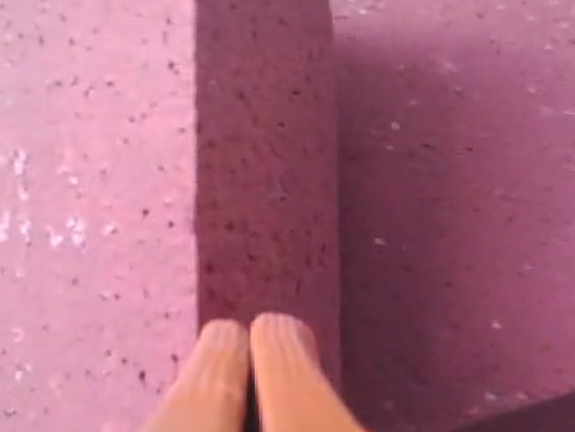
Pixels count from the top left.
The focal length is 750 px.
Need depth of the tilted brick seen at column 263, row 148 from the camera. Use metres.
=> 0.15 m
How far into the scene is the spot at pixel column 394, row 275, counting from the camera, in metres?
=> 0.19 m
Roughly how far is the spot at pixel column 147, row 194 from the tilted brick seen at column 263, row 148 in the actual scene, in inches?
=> 1 in
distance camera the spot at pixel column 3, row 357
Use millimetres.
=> 157 mm
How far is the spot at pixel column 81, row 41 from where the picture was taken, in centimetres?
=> 15 cm
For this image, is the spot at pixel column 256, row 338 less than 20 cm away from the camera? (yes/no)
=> Yes
